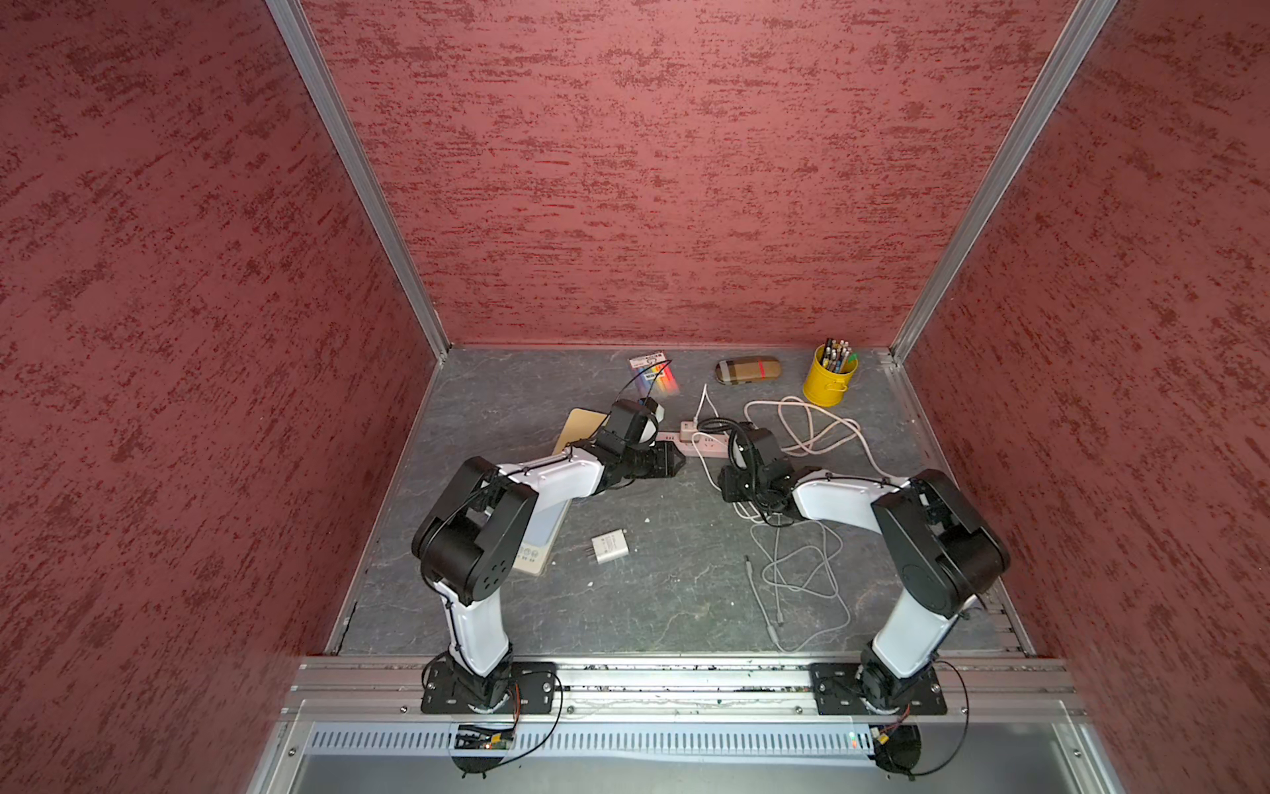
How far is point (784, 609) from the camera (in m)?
0.83
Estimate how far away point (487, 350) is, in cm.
122.2
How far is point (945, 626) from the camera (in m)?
0.55
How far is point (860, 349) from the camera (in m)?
1.24
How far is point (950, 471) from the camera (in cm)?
107.3
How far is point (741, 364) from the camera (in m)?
1.16
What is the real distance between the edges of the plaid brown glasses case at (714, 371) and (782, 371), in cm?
16.7
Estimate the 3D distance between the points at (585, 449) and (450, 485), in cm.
22.1
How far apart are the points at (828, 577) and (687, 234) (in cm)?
72.5
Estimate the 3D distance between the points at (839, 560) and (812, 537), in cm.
6.0
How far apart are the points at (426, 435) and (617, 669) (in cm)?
63.2
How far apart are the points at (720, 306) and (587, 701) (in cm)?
84.5
